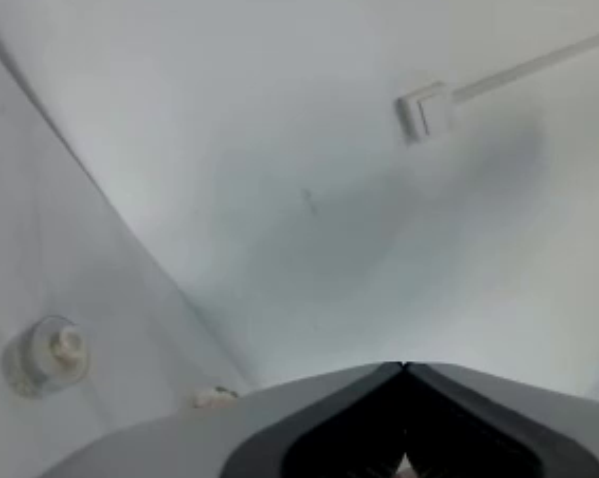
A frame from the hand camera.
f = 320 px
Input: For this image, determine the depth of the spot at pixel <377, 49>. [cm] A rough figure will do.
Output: 47 cm.
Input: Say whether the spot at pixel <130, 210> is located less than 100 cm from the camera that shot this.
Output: Yes.
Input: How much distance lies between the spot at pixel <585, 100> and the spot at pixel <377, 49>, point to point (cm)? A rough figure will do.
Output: 52 cm.
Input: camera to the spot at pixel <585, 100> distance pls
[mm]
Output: 487 mm.
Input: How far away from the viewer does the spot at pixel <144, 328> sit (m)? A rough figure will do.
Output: 0.50 m.
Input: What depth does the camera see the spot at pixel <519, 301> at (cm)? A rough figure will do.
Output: 76 cm.
